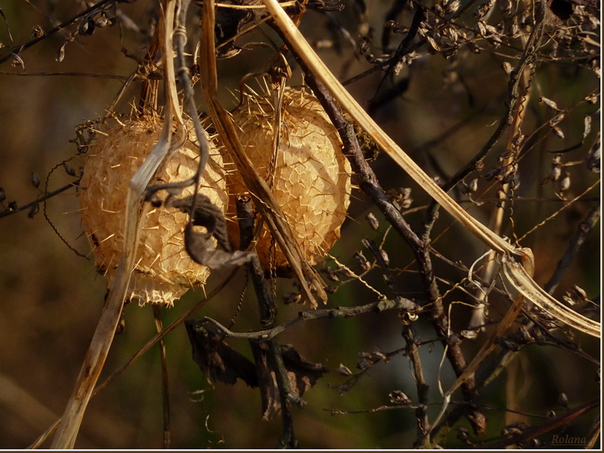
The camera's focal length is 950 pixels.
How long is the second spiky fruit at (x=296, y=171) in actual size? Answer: 4.1 cm
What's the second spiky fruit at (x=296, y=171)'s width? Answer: 2.9 cm
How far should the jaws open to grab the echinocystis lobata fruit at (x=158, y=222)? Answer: 3.4 cm
